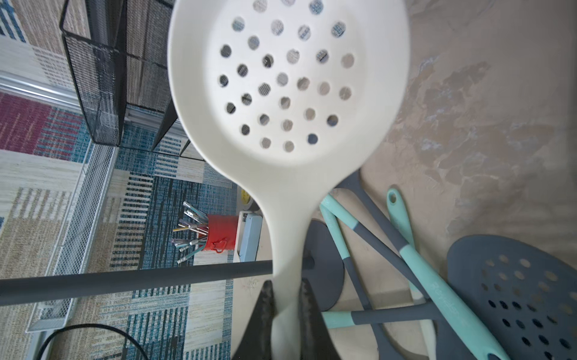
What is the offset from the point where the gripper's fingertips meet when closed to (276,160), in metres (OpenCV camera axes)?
(-0.005, -0.060, 0.016)

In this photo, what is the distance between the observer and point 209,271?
254 millimetres

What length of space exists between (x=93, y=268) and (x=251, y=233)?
15.75 inches

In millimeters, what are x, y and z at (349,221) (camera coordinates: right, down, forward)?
(86, 54, 272)

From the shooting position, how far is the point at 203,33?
93mm

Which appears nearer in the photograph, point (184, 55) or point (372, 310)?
point (184, 55)

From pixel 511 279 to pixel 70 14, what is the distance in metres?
0.692

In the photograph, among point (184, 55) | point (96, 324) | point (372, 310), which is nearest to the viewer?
point (184, 55)

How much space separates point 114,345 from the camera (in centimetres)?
49.5

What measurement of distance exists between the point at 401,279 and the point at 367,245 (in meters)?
0.055

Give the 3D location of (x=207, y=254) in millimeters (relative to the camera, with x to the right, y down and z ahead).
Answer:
(-258, 236, 669)

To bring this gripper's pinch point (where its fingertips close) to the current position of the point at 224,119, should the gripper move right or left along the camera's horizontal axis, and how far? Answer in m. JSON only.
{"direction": "left", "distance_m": 0.033}

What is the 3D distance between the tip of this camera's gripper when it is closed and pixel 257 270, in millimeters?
214

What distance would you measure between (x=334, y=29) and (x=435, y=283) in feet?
0.741

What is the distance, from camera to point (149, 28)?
395mm

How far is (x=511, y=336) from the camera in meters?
0.158

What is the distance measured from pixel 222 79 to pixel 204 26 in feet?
0.071

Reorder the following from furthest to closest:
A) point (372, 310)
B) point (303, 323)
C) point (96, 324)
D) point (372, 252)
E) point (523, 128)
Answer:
point (96, 324) > point (372, 252) > point (372, 310) > point (523, 128) > point (303, 323)

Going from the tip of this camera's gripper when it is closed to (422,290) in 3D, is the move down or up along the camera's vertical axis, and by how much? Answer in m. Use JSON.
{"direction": "down", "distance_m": 0.061}

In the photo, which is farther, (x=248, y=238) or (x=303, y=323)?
(x=248, y=238)

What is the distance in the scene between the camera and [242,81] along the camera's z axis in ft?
0.340

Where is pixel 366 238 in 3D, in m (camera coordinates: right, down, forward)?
(0.103, 0.071, 0.256)

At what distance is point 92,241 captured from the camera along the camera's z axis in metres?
0.490

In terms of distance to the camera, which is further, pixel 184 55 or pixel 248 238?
pixel 248 238

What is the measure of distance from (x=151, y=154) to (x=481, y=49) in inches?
30.22

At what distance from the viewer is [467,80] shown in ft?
0.737

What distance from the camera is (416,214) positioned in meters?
0.244
